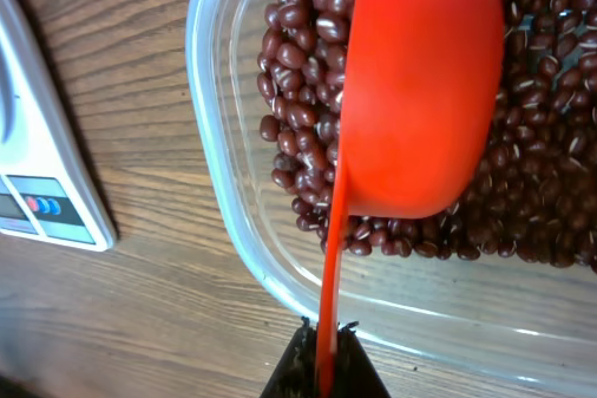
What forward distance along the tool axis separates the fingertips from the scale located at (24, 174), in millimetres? It's 176mm.
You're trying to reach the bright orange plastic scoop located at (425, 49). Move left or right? Right, I think.
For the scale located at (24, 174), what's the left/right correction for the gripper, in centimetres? 21.7cm to the left, roughly.
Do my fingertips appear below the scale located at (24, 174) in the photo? Yes.
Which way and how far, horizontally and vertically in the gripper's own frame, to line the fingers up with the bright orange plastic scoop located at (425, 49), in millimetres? It's 21mm to the right and 68mm up in the gripper's frame.
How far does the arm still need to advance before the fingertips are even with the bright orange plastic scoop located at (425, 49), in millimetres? 21mm from the fingertips.
